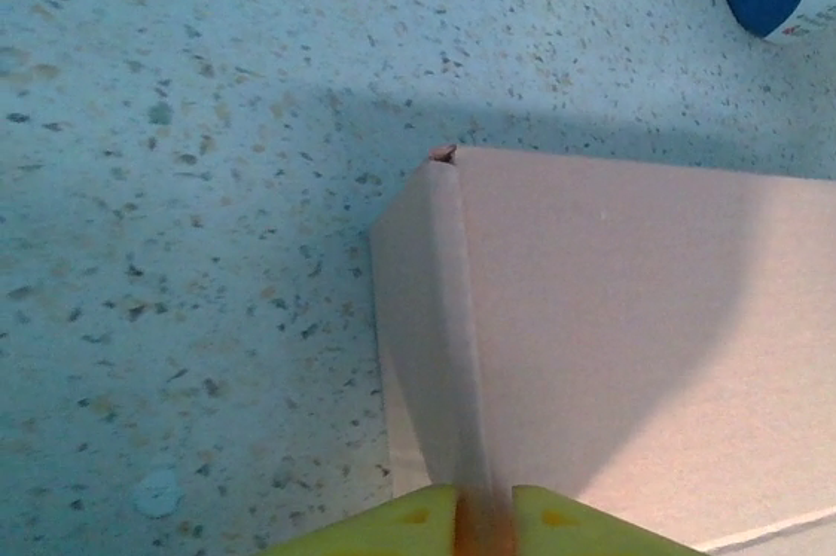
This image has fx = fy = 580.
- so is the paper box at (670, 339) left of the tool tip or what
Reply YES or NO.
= NO
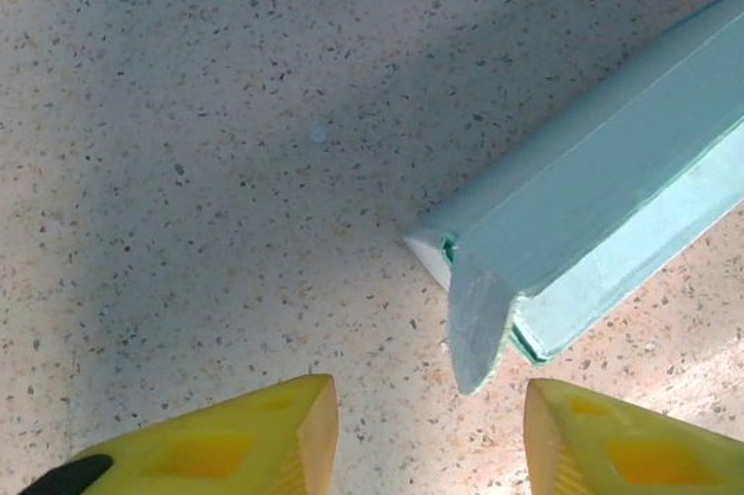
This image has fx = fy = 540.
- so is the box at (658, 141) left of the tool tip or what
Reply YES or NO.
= NO
